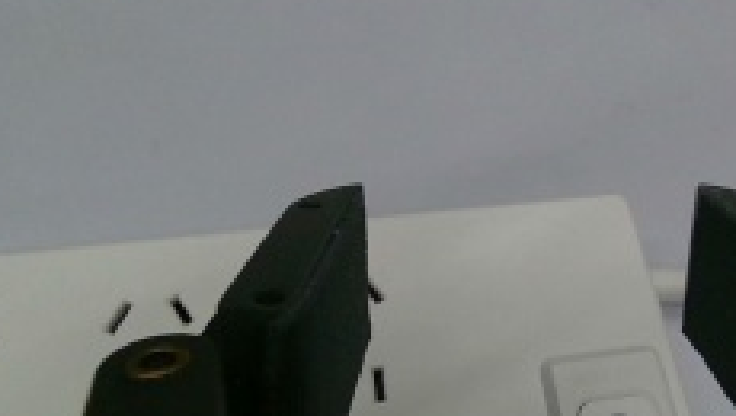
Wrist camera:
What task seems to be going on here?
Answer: Reaching toward a power strip
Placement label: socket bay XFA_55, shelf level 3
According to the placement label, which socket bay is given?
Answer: The socket bay is XFA_55.
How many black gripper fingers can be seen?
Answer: There are two black gripper fingers in view.
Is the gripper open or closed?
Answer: The gripper is open.
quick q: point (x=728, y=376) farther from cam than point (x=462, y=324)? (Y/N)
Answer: N
